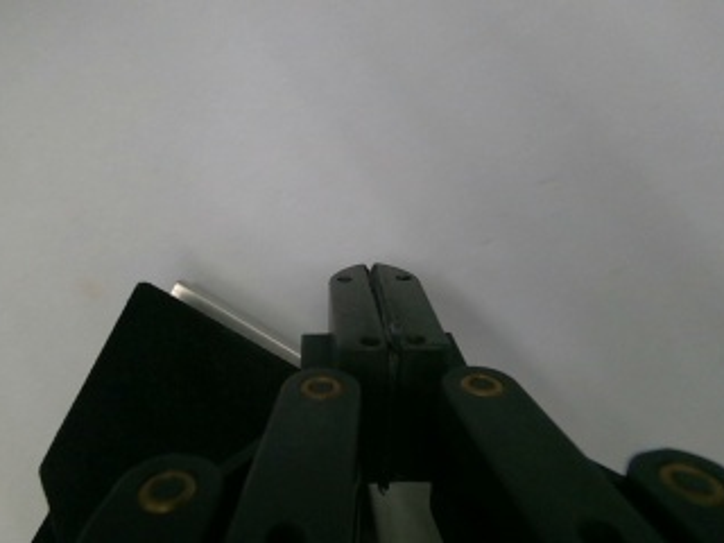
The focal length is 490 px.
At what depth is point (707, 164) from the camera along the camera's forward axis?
11.1cm

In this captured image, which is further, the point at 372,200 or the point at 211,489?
the point at 372,200

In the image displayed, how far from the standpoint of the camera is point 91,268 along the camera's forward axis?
0.402 ft

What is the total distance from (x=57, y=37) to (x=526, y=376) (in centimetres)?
15.4

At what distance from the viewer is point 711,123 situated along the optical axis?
112mm

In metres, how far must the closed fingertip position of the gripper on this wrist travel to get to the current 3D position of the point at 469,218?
0.030

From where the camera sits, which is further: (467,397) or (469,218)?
(469,218)

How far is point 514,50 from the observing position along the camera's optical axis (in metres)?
0.119

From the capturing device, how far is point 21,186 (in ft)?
0.420

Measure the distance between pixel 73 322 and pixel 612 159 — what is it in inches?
5.32

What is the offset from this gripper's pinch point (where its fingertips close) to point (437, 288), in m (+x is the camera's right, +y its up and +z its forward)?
(0.016, 0.003, 0.000)

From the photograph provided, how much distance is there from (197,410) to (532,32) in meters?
0.113

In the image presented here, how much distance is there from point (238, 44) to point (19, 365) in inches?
4.00

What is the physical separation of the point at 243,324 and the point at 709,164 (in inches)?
4.32

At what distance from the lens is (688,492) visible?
0.054 meters

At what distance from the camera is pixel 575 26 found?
11.9cm

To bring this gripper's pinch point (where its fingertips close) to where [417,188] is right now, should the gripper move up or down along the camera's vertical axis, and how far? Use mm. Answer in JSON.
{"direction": "up", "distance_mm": 26}

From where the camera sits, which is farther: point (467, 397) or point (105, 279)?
point (105, 279)

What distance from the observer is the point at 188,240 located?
12.1 centimetres

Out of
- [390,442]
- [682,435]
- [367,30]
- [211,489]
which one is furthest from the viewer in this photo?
[367,30]

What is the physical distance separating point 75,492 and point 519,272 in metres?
0.101

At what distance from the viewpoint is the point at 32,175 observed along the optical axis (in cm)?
12.8

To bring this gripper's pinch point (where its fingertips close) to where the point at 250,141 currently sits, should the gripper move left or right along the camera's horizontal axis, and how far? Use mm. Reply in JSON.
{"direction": "left", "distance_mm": 29}

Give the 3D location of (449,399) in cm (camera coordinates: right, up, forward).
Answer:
(1.2, -1.7, 6.7)

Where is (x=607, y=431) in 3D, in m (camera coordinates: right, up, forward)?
(0.051, -0.033, 0.105)

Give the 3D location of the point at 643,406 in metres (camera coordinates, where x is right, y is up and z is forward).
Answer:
(0.058, -0.028, 0.105)

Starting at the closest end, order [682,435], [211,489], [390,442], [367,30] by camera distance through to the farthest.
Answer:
[211,489] < [390,442] < [682,435] < [367,30]
